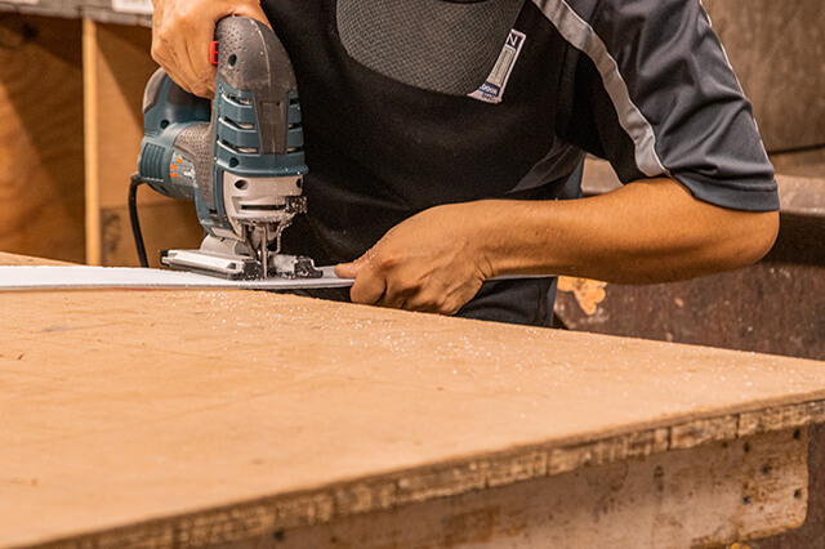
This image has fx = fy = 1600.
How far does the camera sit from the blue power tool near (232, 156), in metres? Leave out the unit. 1.29
